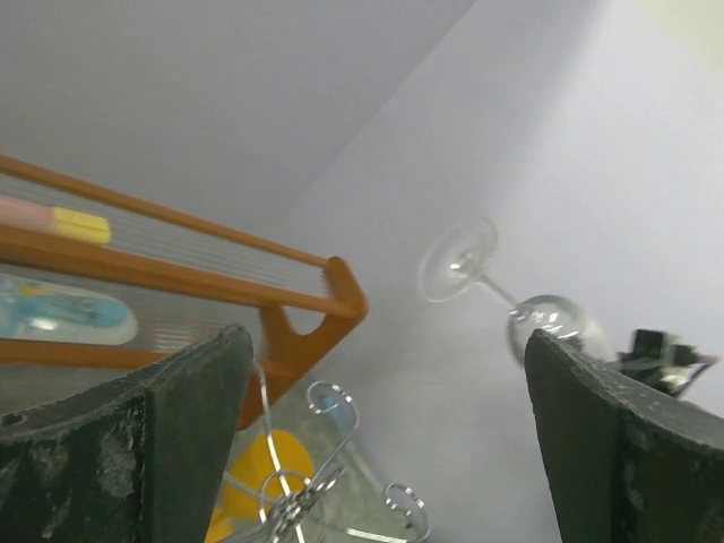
Q1. Find the depth of pixel column 502, row 337. Report lengths in centimeters.
A1. 83.4

Q2. Straight-line distance, pixel column 507, row 356 to pixel column 364, row 354? Report lengths in centimeters.
A2. 27.8

Q3. How far is pixel column 468, row 57 from where the picture was taken? Report lengths in centimeters.
A3. 84.1

Q4. From the camera's point of view, is pixel column 348, row 258 more than 67 cm away?
A4. yep

Q5. how about pixel column 537, row 87, is it farther than 180 cm from the camera
A5. nope

